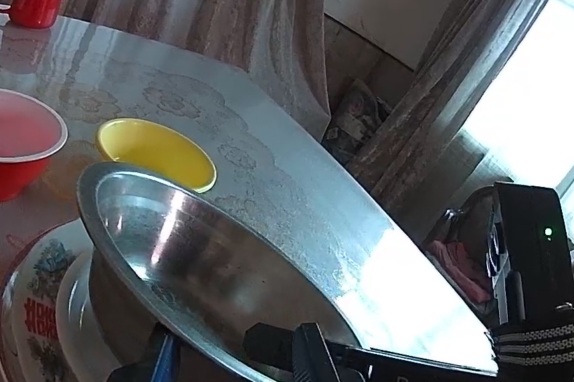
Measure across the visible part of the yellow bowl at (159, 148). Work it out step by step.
Physical span ≈ 11.4 cm
Edges: (98, 128), (216, 172)
Apparent span = √((216 − 98)² + (172 − 128)²) = 126 px
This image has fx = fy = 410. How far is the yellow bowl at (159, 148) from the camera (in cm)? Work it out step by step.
Distance = focal length × physical span / apparent span = 410 × 11.4 / 126 = 37.1 cm
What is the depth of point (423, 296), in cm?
48.1
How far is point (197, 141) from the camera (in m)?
0.506
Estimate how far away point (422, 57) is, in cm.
218.3
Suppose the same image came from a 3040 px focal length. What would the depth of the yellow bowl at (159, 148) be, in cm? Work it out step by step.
Distance = focal length × physical span / apparent span = 3040 × 11.4 / 126 = 275.0 cm
